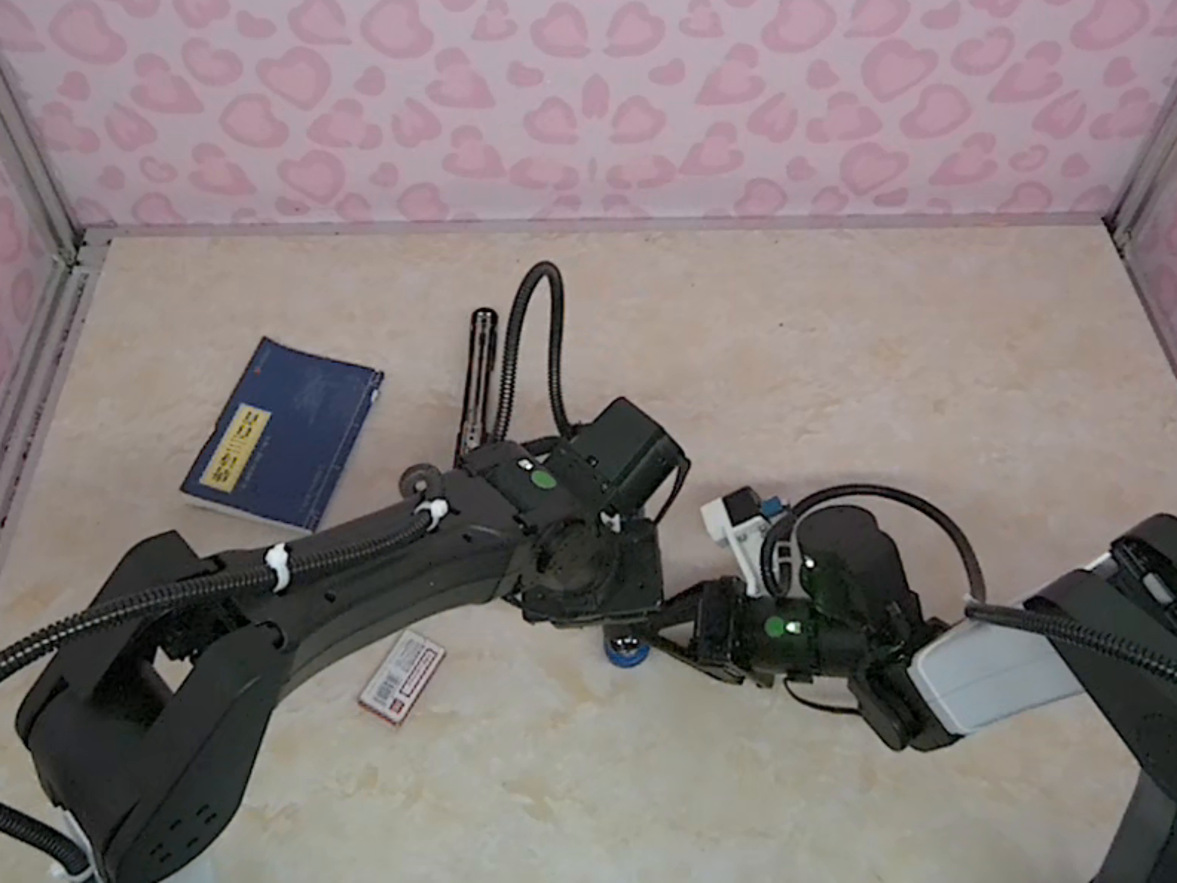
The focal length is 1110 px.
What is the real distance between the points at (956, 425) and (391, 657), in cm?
57.4
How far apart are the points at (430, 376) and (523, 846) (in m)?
0.445
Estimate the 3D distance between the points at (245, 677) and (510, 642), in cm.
49.8
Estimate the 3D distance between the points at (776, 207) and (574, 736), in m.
0.639
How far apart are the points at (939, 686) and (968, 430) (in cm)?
42.7
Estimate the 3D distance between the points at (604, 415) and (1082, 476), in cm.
57.8
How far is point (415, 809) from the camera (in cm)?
84.2
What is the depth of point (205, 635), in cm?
50.4
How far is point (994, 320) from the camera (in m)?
1.157
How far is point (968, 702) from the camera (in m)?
0.680
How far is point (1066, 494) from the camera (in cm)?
102.7
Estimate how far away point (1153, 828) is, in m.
0.571
